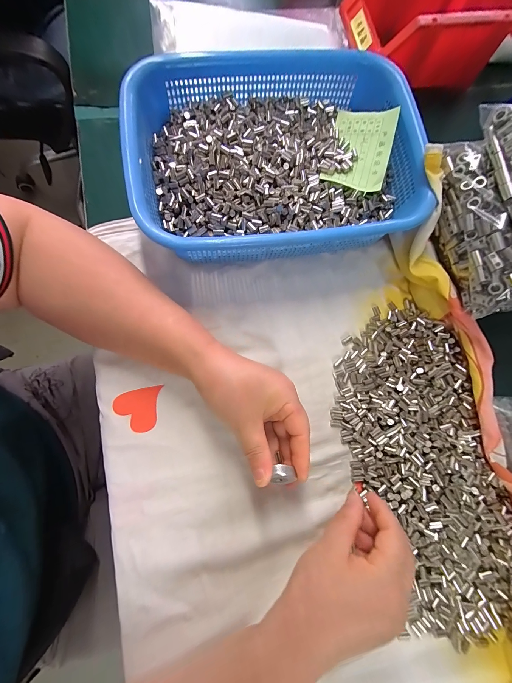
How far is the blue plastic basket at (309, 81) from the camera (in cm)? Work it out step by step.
Endpoints: (122, 155), (424, 155)
Actual span ≈ 31.9 cm
Span in pixels = 424 - 122 = 302 px
Focal length ≈ 280 px
Distance from the camera = focal length · actual span / span in pixels = 280 · 31.9 / 302 = 29.6 cm
